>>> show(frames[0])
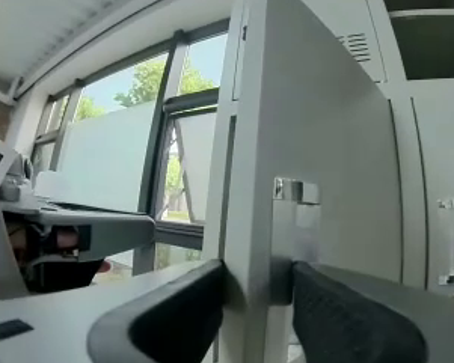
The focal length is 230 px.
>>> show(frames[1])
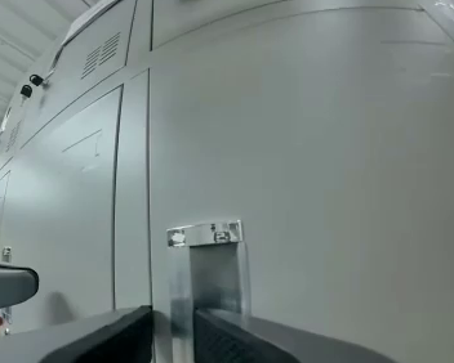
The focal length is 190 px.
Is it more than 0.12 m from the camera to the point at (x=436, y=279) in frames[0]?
yep
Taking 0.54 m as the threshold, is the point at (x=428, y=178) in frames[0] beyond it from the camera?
nope
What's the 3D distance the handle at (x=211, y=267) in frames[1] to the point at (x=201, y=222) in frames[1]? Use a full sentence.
A string stretched from the handle at (x=211, y=267) in frames[1] to the point at (x=201, y=222) in frames[1] would measure 0.026 m.
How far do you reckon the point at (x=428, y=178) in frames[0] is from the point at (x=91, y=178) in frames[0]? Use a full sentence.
The distance from the point at (x=428, y=178) in frames[0] to the point at (x=91, y=178) in frames[0] is 2.178 m.
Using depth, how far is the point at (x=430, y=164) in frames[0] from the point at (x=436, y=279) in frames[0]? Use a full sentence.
The real-world distance between the point at (x=430, y=164) in frames[0] and the point at (x=436, y=279) in frames[0] is approximately 0.147 m.
